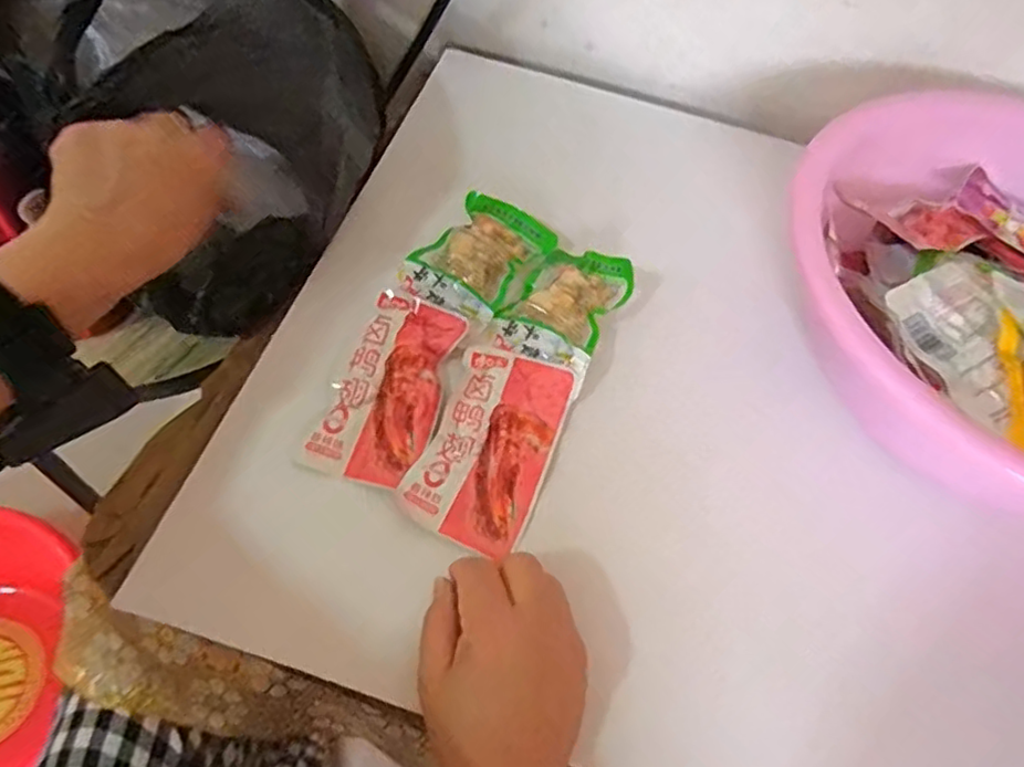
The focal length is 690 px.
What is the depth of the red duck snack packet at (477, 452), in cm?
44.0
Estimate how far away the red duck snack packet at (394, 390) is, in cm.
44.5
